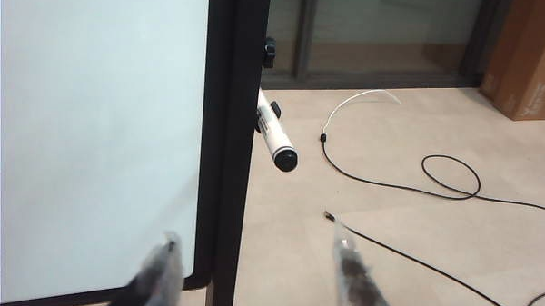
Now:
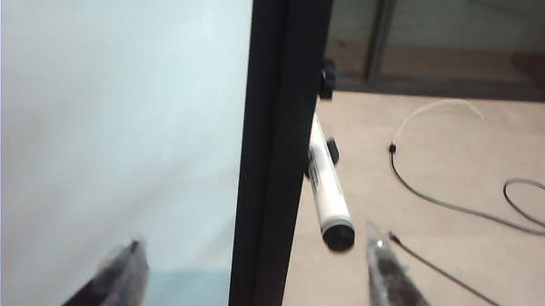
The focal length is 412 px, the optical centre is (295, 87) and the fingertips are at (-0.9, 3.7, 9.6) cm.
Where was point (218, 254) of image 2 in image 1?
[183, 207]
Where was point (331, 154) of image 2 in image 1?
[274, 110]
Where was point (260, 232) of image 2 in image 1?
[220, 179]
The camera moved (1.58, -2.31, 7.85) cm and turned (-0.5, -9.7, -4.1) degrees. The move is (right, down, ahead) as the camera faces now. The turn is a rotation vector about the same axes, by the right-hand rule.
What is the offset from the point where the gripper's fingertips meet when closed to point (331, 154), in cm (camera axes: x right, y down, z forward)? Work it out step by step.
In image 1: (274, 110)
Lens distortion: small
Without the rotation = (274, 110) rotated by (0.5, 9.7, 4.1) degrees = (342, 107)
Parallax in y = 107 − 154 = -47 px
Pixels from centre = 107 − 87 = 20 px
Depth = (focal length × move down − pixels from centre × move ahead) ÷ parallax = (412 × (-2.31) − 20 × 7.85) ÷ (-47) = (-951.72 − 157) ÷ (-47) = -1108.72 ÷ (-47) = 23.6 cm
Right of the camera = (x − centre x) × depth ÷ focal length = (331 − 295) × 23.6 ÷ 412 = 2.1 cm
Down from the camera = (y − centre y) × depth ÷ focal length = (154 − 87) × 23.6 ÷ 412 = 3.8 cm
From the fingertips = (right, down, depth) − fingertips = (2.1, 3.8, 23.6) − (-0.9, 3.7, 9.6) = (3.0, 0.1, 14.0) cm
Between the fingers? no
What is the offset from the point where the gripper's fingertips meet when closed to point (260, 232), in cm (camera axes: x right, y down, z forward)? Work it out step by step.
In image 1: (220, 179)
Lens distortion: small
Without the rotation = (220, 179) rotated by (0.5, 9.7, 4.1) degrees = (284, 171)
Parallax in y = 171 − 232 = -61 px
Pixels from centre = 171 − 87 = 84 px
Depth = (focal length × move down − pixels from centre × move ahead) ÷ parallax = (412 × (-2.31) − 84 × 7.85) ÷ (-61) = (-951.72 − 659.4) ÷ (-61) = -1611.12 ÷ (-61) = 26.4 cm
Right of the camera = (x − centre x) × depth ÷ focal length = (260 − 295) × 26.4 ÷ 412 = -2.2 cm
Down from the camera = (y − centre y) × depth ÷ focal length = (232 − 87) × 26.4 ÷ 412 = 9.3 cm
From the fingertips = (right, down, depth) − fingertips = (-2.2, 9.3, 26.4) − (-0.9, 3.7, 9.6) = (-1.3, 5.6, 16.8) cm
Between the fingers? no
